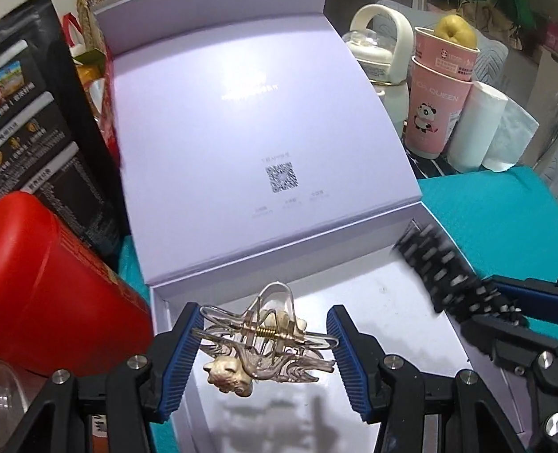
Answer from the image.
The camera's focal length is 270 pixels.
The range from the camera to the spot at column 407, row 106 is 265 millimetres.
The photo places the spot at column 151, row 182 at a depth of 175 millimetres.
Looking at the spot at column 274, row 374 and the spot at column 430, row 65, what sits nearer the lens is the spot at column 274, row 374.
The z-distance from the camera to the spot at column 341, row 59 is 215 millimetres.
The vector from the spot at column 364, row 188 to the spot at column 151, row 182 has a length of 155 millimetres.
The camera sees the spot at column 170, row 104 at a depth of 186 millimetres.
